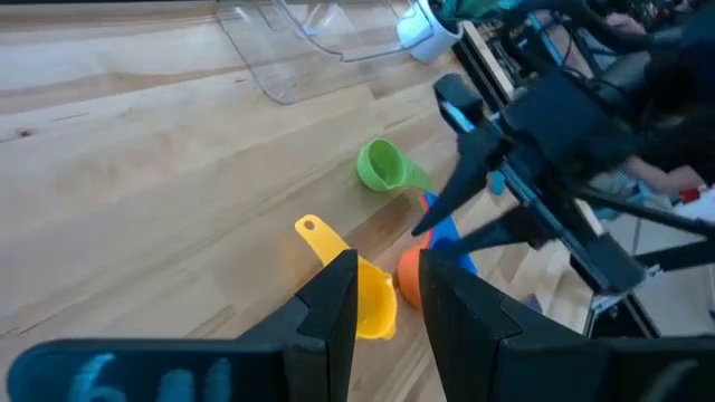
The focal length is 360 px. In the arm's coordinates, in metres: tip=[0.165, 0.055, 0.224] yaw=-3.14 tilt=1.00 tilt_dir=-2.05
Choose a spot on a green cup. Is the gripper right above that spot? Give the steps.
Green cup: at (388, 172)
Going straight down, the gripper lands at: (194, 347)
Gap right in the picture ≈ 0.193 m
Gap up in the picture ≈ 0.228 m
Picture right, in the arm's axes = (cos(yaw), sin(yaw)) = (cos(-3.14), sin(-3.14)) = (-1.000, -0.002)
Picture up, in the arm's axes = (-sin(yaw), cos(yaw)) = (0.002, -1.000)
Move = gap right · picture right + gap up · picture up = 0.193 · (-1.000, -0.002) + 0.228 · (0.002, -1.000) = (-0.193, -0.228) m
New position = tip + move = (0.165, 0.055) + (-0.193, -0.228) = (-0.028, -0.173) m
Length of the move = √((-0.193)² + (-0.228)²) = 0.299 m
Lined up (within 0.02 m)? 0.299 ≥ 0.02, so no
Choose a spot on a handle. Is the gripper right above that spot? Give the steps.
Handle: at (321, 238)
Going straight down, the gripper lands at: (194, 347)
Gap right in the picture ≈ 0.089 m
Gap up in the picture ≈ 0.103 m
Picture right, in the arm's axes = (cos(yaw), sin(yaw)) = (cos(-3.14), sin(-3.14)) = (-1.000, -0.002)
Picture up, in the arm's axes = (-sin(yaw), cos(yaw)) = (0.002, -1.000)
Move = gap right · picture right + gap up · picture up = 0.089 · (-1.000, -0.002) + 0.103 · (0.002, -1.000) = (-0.089, -0.103) m
New position = tip + move = (0.165, 0.055) + (-0.089, -0.103) = (0.076, -0.048) m
Length of the move = √((-0.089)² + (-0.103)²) = 0.136 m
Lined up (within 0.02 m)? 0.136 ≥ 0.02, so no
